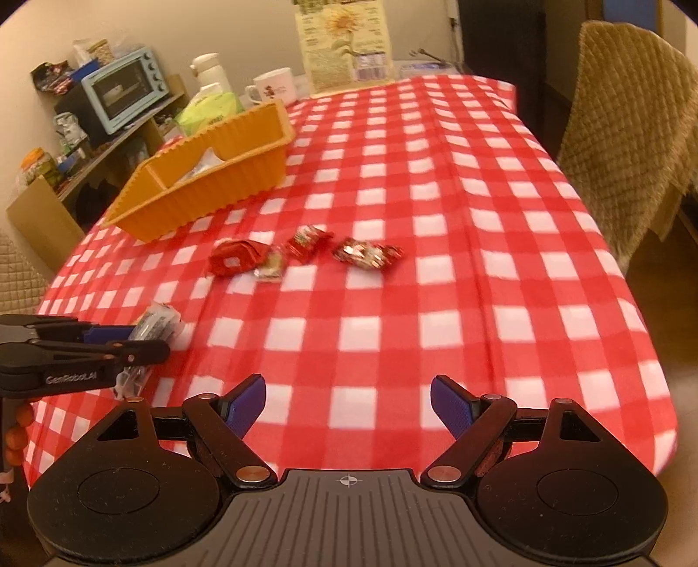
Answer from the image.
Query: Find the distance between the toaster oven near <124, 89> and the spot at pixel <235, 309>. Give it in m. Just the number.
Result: 1.43
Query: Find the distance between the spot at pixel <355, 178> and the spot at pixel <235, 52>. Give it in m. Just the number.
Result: 1.29
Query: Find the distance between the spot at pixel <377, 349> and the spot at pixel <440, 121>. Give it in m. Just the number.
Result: 0.37
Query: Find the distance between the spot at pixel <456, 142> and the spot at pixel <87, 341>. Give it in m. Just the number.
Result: 0.45
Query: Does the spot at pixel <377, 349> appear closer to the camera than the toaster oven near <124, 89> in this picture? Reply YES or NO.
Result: YES
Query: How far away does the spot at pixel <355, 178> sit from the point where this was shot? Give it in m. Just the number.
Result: 0.36
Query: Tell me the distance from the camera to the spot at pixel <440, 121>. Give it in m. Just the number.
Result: 0.41
